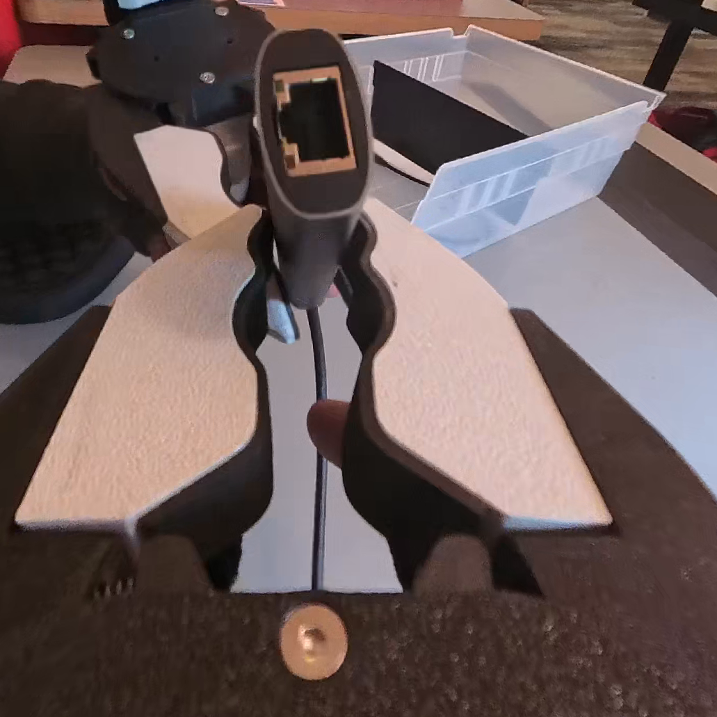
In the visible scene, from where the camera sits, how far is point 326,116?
74 millimetres

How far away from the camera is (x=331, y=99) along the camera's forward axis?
0.074 m

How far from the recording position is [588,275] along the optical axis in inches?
17.20

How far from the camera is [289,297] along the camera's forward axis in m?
0.154

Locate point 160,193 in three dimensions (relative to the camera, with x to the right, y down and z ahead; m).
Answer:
(-0.067, -0.056, 0.174)

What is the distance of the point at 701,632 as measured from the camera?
0.206 ft

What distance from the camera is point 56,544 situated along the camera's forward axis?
64 mm

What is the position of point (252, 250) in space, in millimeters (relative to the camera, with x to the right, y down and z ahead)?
(-21, -22, 107)

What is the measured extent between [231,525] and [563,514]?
41 millimetres

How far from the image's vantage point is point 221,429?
75 mm

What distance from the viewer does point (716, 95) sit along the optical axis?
3.171m

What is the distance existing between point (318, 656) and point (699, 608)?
38mm

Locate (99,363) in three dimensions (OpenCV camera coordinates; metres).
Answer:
(-0.039, 0.000, 0.082)

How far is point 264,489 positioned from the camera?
83 millimetres
